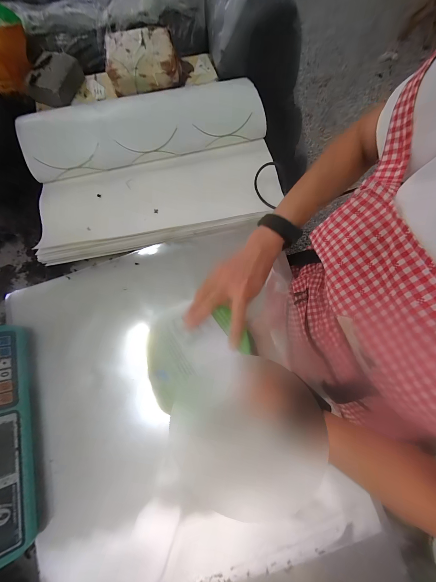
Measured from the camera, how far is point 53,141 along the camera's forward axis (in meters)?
0.44

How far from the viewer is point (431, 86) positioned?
197 millimetres

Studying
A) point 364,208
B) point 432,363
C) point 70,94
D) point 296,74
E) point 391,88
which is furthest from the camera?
point 391,88

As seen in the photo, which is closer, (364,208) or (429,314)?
(429,314)

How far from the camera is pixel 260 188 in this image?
472mm

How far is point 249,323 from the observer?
686 mm

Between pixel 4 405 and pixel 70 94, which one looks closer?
pixel 4 405

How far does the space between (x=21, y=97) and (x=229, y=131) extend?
0.51 metres

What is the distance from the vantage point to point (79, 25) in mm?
538

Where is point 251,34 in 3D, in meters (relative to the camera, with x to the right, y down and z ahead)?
(0.068, -0.526, 0.467)

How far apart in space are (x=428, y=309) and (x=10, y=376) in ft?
1.79

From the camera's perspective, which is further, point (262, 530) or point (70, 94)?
point (70, 94)

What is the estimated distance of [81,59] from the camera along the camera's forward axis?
0.58 m

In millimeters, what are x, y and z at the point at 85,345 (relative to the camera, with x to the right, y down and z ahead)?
(-249, 102, 426)

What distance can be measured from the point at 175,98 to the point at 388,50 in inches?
73.90

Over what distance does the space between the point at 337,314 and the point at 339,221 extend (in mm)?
98

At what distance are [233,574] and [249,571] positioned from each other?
0.02 metres

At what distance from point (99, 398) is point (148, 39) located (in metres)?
0.73

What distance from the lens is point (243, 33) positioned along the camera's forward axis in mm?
461

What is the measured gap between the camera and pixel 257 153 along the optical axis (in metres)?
0.51

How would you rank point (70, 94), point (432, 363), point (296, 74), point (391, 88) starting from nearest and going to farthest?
1. point (432, 363)
2. point (70, 94)
3. point (296, 74)
4. point (391, 88)

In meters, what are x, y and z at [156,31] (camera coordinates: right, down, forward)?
(-0.134, -0.561, 0.493)

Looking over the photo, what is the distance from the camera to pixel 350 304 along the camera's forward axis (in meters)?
0.23
